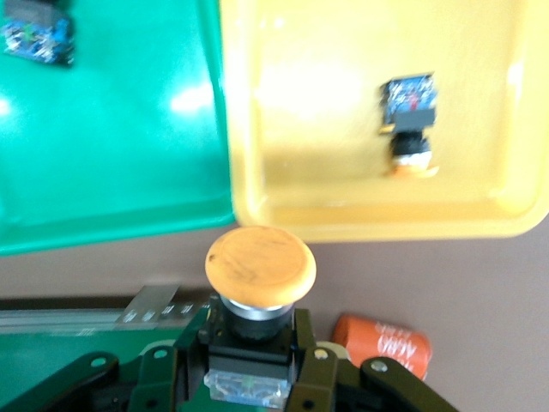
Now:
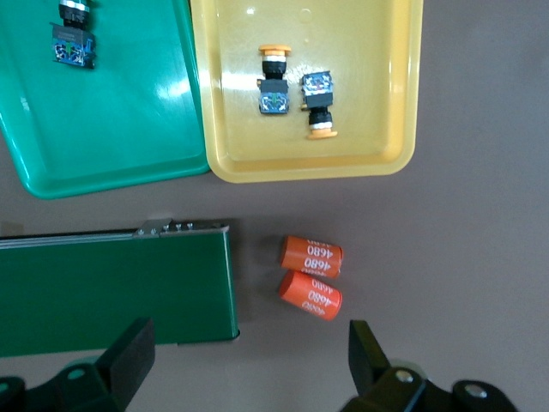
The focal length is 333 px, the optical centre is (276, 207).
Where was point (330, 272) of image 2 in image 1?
hidden
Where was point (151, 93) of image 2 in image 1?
[154, 105]
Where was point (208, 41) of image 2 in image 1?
[244, 26]
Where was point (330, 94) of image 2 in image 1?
[431, 111]
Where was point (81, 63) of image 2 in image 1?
[48, 58]
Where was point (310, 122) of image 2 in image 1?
[395, 153]
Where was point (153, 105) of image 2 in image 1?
[156, 122]
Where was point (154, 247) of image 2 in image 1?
[149, 343]
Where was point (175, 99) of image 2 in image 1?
[190, 114]
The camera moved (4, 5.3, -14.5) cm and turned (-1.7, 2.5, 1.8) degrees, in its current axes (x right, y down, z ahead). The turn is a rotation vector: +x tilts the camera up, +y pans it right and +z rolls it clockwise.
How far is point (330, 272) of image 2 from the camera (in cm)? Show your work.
Match in image 1: hidden, so can't triangulate
Depth ≈ 45.3 cm
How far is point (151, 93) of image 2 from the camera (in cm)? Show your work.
Match in image 1: (154, 105)
Lens distortion: small
Without the rotation = (154, 105) rotated by (1.7, -2.5, -1.8) degrees = (133, 96)
Parallax in x = 133 - 151 = -18 px
Pixels from centre = 133 - 276 = -143 px
Depth = (focal length × move right - pixels from centre × move ahead) / parallax = (333 × 4 - (-143) × (-14.5)) / (-18) = (1332 - 2073.5) / (-18) = -741.5 / (-18) = 41.2 cm
